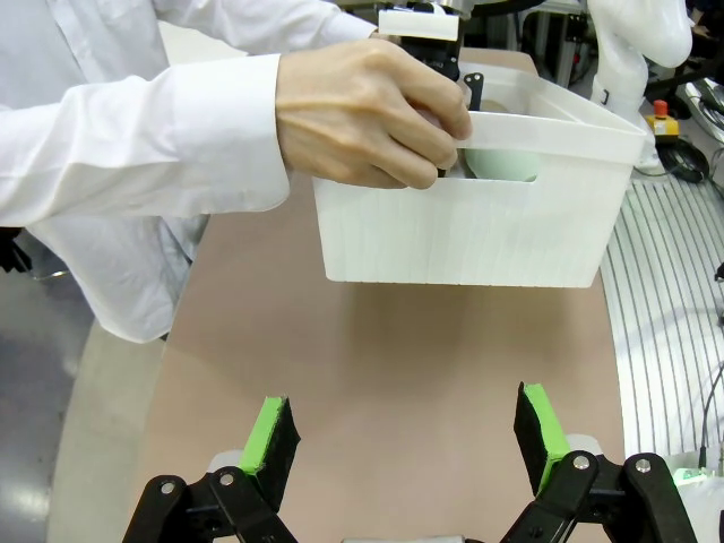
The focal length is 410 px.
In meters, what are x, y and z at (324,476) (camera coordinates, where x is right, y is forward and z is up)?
(-0.043, 0.416, -0.219)

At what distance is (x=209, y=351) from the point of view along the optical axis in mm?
514

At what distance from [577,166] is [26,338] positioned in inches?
94.91

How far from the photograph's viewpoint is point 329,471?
419mm

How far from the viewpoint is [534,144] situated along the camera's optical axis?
249mm

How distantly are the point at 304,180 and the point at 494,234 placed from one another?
429 millimetres

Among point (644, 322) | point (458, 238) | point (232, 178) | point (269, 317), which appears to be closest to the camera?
point (232, 178)

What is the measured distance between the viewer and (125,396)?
1426 mm

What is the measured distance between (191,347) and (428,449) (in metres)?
0.334

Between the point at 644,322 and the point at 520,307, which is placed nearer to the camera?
the point at 520,307

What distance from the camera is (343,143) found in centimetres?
20.1

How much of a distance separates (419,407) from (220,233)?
40.5 cm

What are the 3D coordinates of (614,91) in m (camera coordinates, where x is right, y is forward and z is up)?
(0.526, 0.680, 0.392)

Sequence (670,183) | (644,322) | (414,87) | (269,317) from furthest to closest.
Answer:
(670,183), (644,322), (269,317), (414,87)

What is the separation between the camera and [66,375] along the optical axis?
1.500 metres

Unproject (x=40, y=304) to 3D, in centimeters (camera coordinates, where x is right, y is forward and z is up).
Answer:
(-176.1, 174.1, -14.3)

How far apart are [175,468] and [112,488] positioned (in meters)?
1.221

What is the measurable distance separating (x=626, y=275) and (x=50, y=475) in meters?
2.109

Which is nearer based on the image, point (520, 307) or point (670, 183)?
point (520, 307)

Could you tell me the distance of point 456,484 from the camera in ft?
1.298

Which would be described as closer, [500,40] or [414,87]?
[414,87]

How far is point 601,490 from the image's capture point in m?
0.080

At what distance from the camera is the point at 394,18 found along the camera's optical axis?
0.337m
